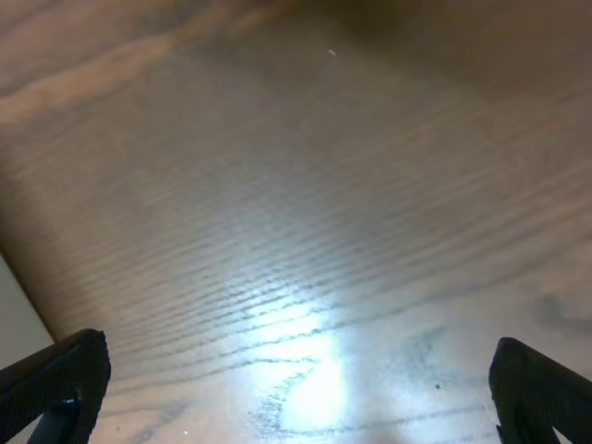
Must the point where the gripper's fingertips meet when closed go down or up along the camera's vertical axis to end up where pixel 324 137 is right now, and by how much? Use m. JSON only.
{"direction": "up", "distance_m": 0.076}

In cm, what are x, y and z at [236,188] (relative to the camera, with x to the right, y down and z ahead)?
(-3.1, -1.8, 20.9)

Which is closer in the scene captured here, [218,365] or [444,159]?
[444,159]

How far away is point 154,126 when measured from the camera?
20.5 cm

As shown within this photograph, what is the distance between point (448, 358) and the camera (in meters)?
0.222

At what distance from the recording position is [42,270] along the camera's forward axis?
23.2cm

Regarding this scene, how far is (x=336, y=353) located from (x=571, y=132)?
6.43 inches

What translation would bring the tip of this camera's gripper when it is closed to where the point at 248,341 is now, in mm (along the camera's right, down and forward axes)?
(-27, 34, 136)

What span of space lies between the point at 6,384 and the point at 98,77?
176mm

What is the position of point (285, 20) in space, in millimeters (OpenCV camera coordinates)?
(-5, -94, 186)

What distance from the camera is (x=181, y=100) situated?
0.656 ft

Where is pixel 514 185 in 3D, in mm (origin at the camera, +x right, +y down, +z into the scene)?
(107, -18, 195)

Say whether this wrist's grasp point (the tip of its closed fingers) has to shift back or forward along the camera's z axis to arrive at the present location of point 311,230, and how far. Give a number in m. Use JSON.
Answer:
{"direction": "forward", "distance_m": 0.116}

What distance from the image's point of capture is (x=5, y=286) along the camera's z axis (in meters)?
0.223

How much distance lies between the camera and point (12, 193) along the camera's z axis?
0.725 ft

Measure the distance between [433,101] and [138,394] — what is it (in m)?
0.239

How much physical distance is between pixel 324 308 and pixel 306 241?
0.040m

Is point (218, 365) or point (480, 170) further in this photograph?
point (218, 365)

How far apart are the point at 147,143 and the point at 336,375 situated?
6.52 inches

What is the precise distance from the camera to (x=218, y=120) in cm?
20.1

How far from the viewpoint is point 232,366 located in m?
0.236

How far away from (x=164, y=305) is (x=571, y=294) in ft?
0.722

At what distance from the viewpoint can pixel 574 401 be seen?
67mm

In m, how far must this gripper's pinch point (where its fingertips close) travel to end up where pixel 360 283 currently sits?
0.126

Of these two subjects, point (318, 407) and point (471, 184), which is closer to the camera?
point (471, 184)
